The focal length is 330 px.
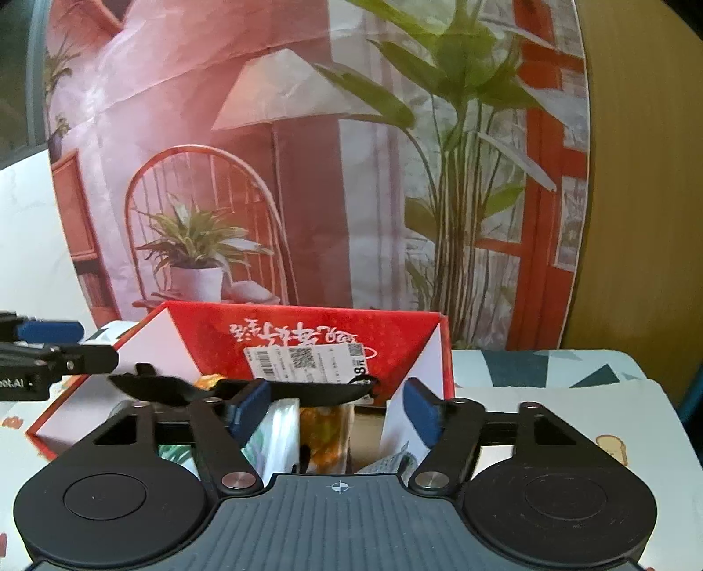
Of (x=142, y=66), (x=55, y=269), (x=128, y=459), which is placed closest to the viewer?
(x=128, y=459)

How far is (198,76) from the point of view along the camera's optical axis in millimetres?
439

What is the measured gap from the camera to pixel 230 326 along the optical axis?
0.34 meters

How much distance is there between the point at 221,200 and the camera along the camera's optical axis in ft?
1.81

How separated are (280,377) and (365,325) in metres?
0.12

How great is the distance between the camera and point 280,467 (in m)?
0.17

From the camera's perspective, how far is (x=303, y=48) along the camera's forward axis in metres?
0.39

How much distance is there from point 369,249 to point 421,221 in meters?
0.10

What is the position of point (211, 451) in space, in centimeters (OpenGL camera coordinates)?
(-2.9, -3.3, -6.6)

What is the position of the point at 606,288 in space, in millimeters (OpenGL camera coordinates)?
(441, 31, -404)

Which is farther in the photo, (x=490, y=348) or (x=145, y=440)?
(x=490, y=348)

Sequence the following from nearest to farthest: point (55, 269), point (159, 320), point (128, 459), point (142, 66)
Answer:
1. point (128, 459)
2. point (159, 320)
3. point (142, 66)
4. point (55, 269)

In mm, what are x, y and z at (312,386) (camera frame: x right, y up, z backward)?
(-16, -51, -206)

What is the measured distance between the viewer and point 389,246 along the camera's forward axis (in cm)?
52.3

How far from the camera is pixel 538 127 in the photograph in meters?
0.36

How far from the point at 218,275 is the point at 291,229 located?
19.7cm

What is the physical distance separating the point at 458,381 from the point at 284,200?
1.273 ft

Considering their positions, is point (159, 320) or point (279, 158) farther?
point (279, 158)

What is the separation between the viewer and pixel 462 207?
45.4 cm

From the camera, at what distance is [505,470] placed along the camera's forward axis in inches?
2.17

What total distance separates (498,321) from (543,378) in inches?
6.66

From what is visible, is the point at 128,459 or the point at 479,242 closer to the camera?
the point at 128,459

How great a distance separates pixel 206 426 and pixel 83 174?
2.884 feet
